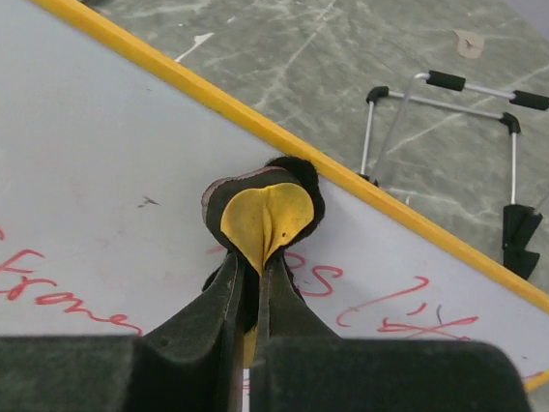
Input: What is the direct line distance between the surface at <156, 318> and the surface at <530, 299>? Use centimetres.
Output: Close to 16.3 cm.
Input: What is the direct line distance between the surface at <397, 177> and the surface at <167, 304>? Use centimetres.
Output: Close to 28.7 cm.
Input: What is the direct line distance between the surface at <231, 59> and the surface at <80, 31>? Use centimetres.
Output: Close to 32.0 cm.
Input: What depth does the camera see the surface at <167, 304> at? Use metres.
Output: The surface at <167, 304> sits about 0.184 m away.
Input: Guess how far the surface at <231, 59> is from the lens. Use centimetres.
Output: Roughly 42.5 cm from the viewpoint.
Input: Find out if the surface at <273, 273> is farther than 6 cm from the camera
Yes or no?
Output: yes
